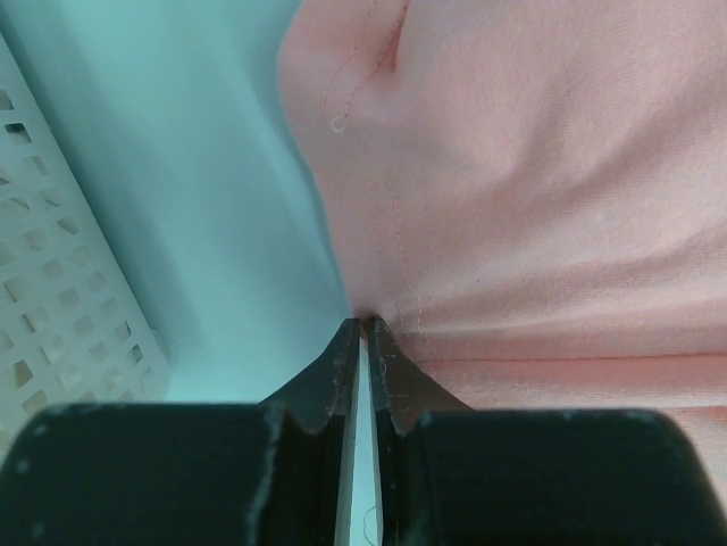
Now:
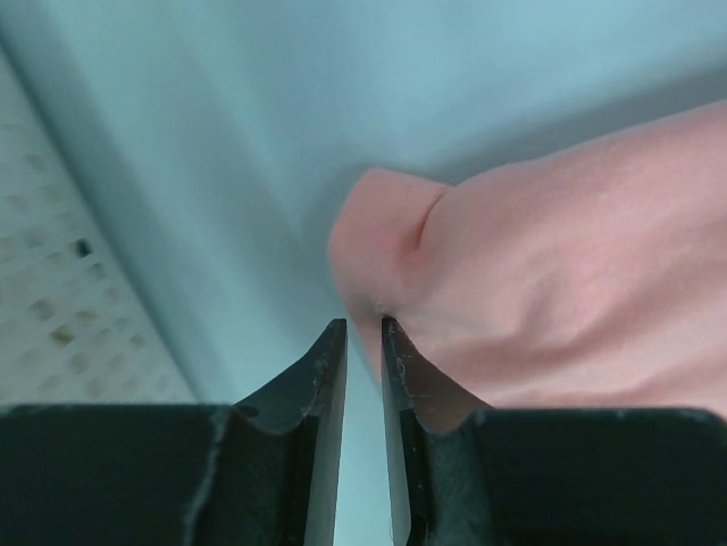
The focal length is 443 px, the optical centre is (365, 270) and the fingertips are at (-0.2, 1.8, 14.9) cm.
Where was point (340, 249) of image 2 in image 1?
[291, 63]
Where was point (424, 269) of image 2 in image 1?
[400, 89]
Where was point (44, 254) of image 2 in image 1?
out of view
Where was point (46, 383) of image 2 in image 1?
out of view
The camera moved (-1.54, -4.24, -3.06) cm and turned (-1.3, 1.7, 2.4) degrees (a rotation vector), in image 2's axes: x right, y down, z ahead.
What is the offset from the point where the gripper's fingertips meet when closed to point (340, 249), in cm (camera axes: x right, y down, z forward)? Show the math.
Match in image 1: (291, 63)
Lens distortion: small
Without the rotation = (291, 63) rotated by (1.3, -1.7, -2.4) degrees = (268, 53)
Shift in y = 53 - 249 = -196 px
Pixels from centre = 53 - 270 = -217 px
Depth = (focal length × move down - pixels from centre × move ahead) / shift = (443 × (-4.24) - (-217) × (-3.06)) / (-196) = (-1878.32 - 664.02) / (-196) = -2542.34 / (-196) = 13.0 cm
Right of the camera = (x - centre x) × depth / focal length = (340 - 365) × 13.0 / 443 = -0.7 cm
Down from the camera = (y - centre y) × depth / focal length = (249 - 270) × 13.0 / 443 = -0.6 cm
From the fingertips = (right, down, depth) - fingertips = (-0.7, -0.6, 13.0) - (-0.2, 1.8, 14.9) = (-0.5, -2.4, -1.9) cm
Is that point where the fingertips would close? no
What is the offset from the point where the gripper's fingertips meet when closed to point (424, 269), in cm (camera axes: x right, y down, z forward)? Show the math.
Match in image 1: (400, 89)
Lens distortion: small
Without the rotation = (400, 89) rotated by (1.3, -1.7, -2.4) degrees = (379, 76)
Shift in y = 76 - 269 = -193 px
Pixels from centre = 76 - 270 = -194 px
Depth = (focal length × move down - pixels from centre × move ahead) / shift = (443 × (-4.24) - (-194) × (-3.06)) / (-193) = (-1878.32 - 593.64) / (-193) = -2471.96 / (-193) = 12.8 cm
Right of the camera = (x - centre x) × depth / focal length = (424 - 365) × 12.8 / 443 = 1.7 cm
Down from the camera = (y - centre y) × depth / focal length = (269 - 270) × 12.8 / 443 = 0.0 cm
From the fingertips = (right, down, depth) - fingertips = (1.7, 0.0, 12.8) - (-0.2, 1.8, 14.9) = (1.9, -1.8, -2.1) cm
Is that point where the fingertips would close? no
